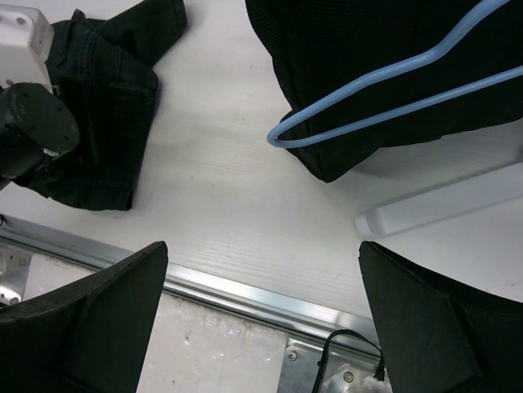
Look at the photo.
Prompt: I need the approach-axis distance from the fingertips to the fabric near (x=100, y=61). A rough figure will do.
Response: 32 cm.

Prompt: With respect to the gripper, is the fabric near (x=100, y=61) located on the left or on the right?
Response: Left.

